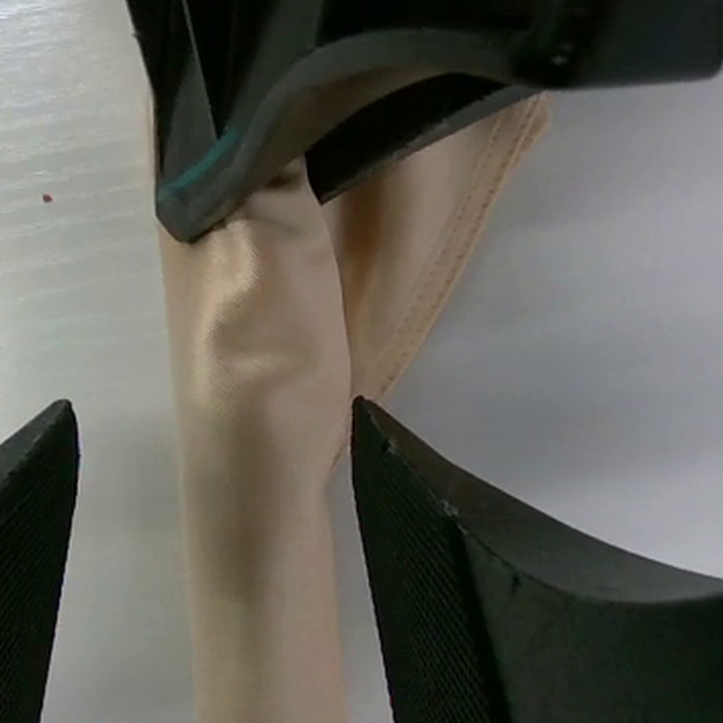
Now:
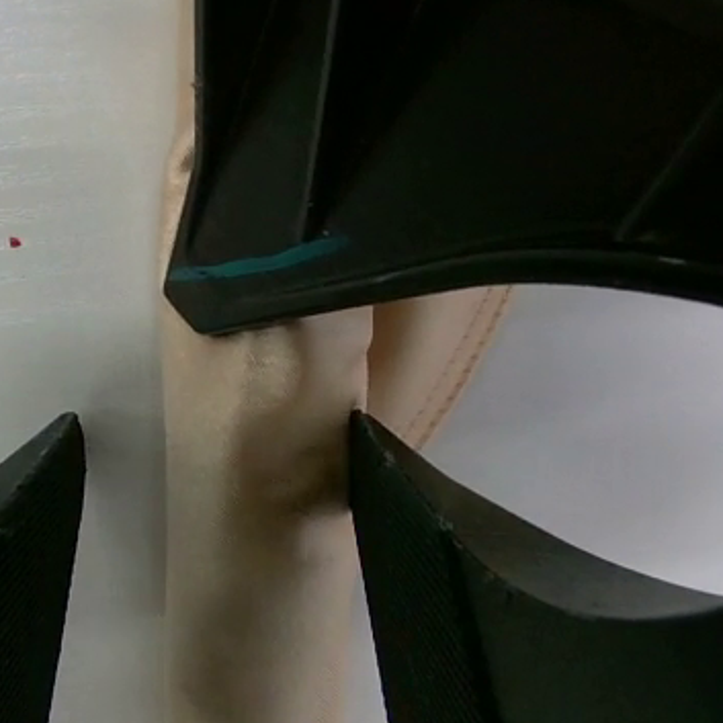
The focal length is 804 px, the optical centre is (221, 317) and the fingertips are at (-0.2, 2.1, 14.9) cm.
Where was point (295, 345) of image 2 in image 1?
[254, 242]
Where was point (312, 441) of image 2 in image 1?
[288, 361]
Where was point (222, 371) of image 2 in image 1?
[199, 279]
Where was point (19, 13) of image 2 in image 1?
[39, 19]
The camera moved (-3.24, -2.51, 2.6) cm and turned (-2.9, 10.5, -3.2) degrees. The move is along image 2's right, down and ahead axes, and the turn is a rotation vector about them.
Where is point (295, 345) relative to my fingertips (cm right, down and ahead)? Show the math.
In image 1: (254, 242)
Lens distortion: small
Corrected for the turn = (254, 242) rotated by (2.9, -10.5, 3.2) degrees = (111, 198)
Parallax in x = 111 - 295 = -184 px
Pixels from centre = 111 - 221 = -110 px
Depth = (focal length * move right - pixels from centre * move ahead) / parallax = (804 * (-3.24) - (-110) * 2.6) / (-184) = (-2604.96 - (-286)) / (-184) = -2318.96 / (-184) = 12.6 cm
Right of the camera = (x - centre x) * depth / focal length = (295 - 221) * 12.6 / 804 = 1.2 cm
Down from the camera = (y - centre y) * depth / focal length = (345 - 317) * 12.6 / 804 = 0.4 cm
From the fingertips = (right, down, depth) - fingertips = (1.2, 0.4, 12.6) - (-0.2, 2.1, 14.9) = (1.4, -1.7, -2.3) cm
Between the fingers? no
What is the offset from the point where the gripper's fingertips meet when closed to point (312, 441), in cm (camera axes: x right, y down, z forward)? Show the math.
In image 1: (288, 361)
Lens distortion: small
Corrected for the turn = (288, 361) rotated by (2.9, -10.5, 3.2) degrees = (139, 320)
Parallax in x = 139 - 312 = -173 px
Pixels from centre = 139 - 221 = -82 px
Depth = (focal length * move right - pixels from centre * move ahead) / parallax = (804 * (-3.24) - (-82) * 2.6) / (-173) = (-2604.96 - (-213.2)) / (-173) = -2391.76 / (-173) = 13.8 cm
Right of the camera = (x - centre x) * depth / focal length = (312 - 221) * 13.8 / 804 = 1.6 cm
Down from the camera = (y - centre y) * depth / focal length = (441 - 317) * 13.8 / 804 = 2.1 cm
From the fingertips = (right, down, depth) - fingertips = (1.6, 2.1, 13.8) - (-0.2, 2.1, 14.9) = (1.8, 0.0, -1.1) cm
Between the fingers? yes
